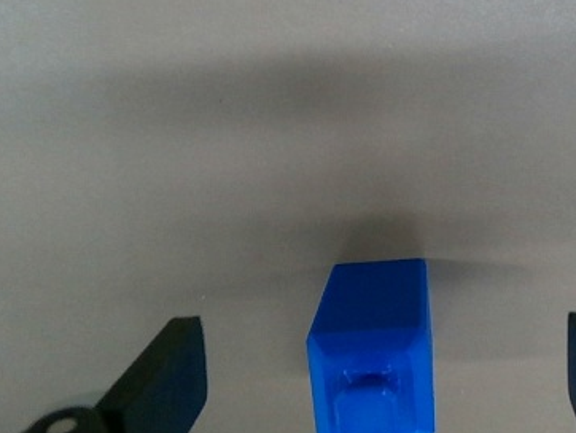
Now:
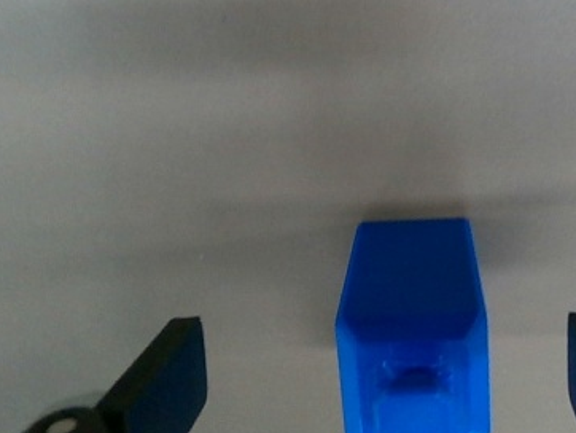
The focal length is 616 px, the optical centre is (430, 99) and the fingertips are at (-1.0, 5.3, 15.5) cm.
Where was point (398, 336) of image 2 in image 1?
[356, 348]
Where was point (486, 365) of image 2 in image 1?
[427, 373]
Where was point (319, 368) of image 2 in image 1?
[299, 393]
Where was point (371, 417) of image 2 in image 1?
[334, 416]
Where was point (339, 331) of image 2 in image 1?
[309, 346]
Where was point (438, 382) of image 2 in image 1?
[386, 385]
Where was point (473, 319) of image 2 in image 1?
[416, 334]
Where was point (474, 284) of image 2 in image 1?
[423, 307]
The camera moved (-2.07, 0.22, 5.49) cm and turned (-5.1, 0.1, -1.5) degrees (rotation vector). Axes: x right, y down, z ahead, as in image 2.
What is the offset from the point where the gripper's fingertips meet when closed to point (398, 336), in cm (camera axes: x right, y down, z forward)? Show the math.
Same point in image 1: (356, 348)
Lens distortion: small
With the camera's turn undone = (356, 348) rotated by (5.1, -0.1, 1.5) degrees = (352, 284)
Shift in y = 284 − 336 = -52 px
Pixels from centre = 284 − 99 = 185 px
Depth = (focal length × move down − pixels from centre × move ahead) ÷ shift = (616 × 0.22 − 185 × 5.49) ÷ (-52) = (135.52 − 1015.65) ÷ (-52) = -880.13 ÷ (-52) = 16.9 cm
Right of the camera = (x − centre x) × depth ÷ focal length = (398 − 430) × 16.9 ÷ 616 = -0.9 cm
Down from the camera = (y − centre y) × depth ÷ focal length = (336 − 99) × 16.9 ÷ 616 = 6.5 cm
From the fingertips = (right, down, depth) − fingertips = (-0.9, 6.5, 16.9) − (-1.0, 5.3, 15.5) = (0.1, 1.2, 1.4) cm
Between the fingers? maybe
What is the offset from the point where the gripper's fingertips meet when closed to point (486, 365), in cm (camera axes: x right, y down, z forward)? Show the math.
Same point in image 1: (427, 373)
Lens distortion: small
With the camera's turn undone = (427, 373) rotated by (5.1, -0.1, 1.5) degrees = (420, 309)
Shift in x = 420 − 486 = -66 px
Pixels from centre = 420 − 430 = -10 px
Depth = (focal length × move right − pixels from centre × move ahead) ÷ shift = (616 × (-2.07) − (-10) × 5.49) ÷ (-66) = (-1275.12 − (-54.9)) ÷ (-66) = -1220.22 ÷ (-66) = 18.5 cm
Right of the camera = (x − centre x) × depth ÷ focal length = (486 − 430) × 18.5 ÷ 616 = 1.7 cm
Down from the camera = (y − centre y) × depth ÷ focal length = (365 − 99) × 18.5 ÷ 616 = 8.0 cm
From the fingertips = (right, down, depth) − fingertips = (1.7, 8.0, 18.5) − (-1.0, 5.3, 15.5) = (2.7, 2.7, 3.0) cm
Between the fingers? no
